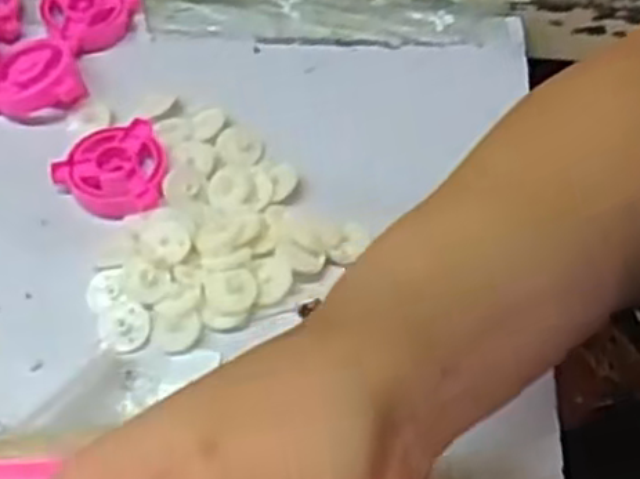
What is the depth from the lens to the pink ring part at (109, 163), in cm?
46.7
